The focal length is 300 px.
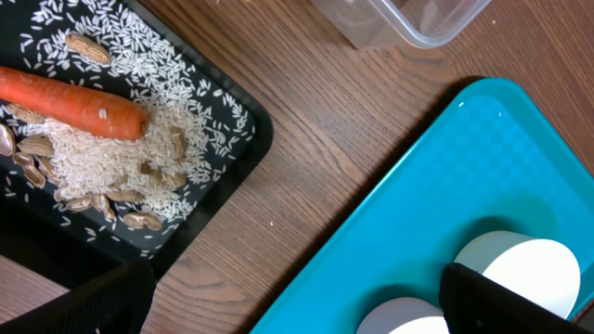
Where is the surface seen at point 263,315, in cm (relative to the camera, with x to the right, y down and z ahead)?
(-3.2, 13.6, 27.7)

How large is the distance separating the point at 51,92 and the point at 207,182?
0.120 meters

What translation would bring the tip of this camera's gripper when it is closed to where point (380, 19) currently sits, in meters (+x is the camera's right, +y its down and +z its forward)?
(0.049, -0.120, 0.078)

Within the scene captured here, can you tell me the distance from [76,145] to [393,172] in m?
0.251

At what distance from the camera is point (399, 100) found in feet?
0.876

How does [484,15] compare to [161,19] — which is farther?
[484,15]

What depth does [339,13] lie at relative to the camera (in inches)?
8.84

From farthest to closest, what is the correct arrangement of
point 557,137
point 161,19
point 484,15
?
point 557,137
point 484,15
point 161,19

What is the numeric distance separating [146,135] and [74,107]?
0.046 m

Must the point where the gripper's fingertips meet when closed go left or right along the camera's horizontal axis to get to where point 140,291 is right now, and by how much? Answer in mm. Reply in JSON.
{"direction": "left", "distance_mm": 45}

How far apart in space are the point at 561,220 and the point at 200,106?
39.3cm

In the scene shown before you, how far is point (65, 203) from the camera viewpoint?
23.2cm

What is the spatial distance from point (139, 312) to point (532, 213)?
37.7cm

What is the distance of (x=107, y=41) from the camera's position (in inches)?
8.38

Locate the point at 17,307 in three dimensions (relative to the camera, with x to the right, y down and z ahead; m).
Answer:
(-0.232, 0.115, 0.247)

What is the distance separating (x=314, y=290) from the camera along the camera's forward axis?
0.291 meters

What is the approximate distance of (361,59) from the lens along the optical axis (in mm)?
253

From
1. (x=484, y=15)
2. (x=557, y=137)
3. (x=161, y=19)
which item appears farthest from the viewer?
(x=557, y=137)

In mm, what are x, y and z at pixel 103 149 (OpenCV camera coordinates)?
(-141, -13, 216)

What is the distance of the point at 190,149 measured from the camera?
0.782 ft

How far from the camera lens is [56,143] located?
8.44 inches

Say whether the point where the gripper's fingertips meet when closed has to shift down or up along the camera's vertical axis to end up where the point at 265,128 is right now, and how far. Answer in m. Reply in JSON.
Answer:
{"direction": "up", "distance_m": 0.066}

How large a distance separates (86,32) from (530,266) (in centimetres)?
40.7

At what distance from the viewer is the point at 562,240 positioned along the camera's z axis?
33.6 cm

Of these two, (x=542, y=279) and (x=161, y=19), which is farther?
(x=542, y=279)

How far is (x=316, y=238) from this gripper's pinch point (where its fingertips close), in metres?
0.191

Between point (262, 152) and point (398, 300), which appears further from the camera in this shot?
point (398, 300)
